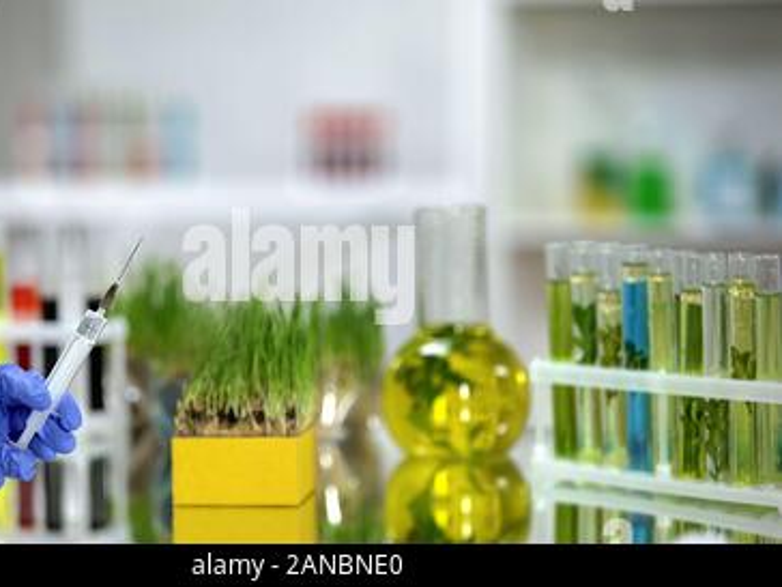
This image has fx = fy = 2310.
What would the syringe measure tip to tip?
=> around 0.14 meters
